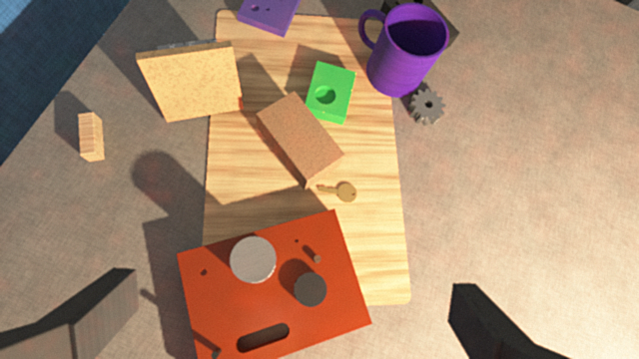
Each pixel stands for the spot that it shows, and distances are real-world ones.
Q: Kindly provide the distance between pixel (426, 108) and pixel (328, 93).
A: 14.2 cm.
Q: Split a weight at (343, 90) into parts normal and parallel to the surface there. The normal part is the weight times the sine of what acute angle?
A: 90°.
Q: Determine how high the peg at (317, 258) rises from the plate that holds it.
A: 1.0 cm.
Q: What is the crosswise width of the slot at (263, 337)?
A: 1.7 cm.
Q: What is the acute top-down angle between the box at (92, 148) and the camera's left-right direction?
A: 77°.
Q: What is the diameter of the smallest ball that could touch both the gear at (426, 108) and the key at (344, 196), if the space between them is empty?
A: 14.0 cm.
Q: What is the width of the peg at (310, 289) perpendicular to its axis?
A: 3.7 cm.
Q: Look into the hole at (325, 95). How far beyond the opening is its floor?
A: 0.9 cm.
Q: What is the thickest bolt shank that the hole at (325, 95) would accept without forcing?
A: 2.9 cm.
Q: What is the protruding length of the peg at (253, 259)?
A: 4.8 cm.
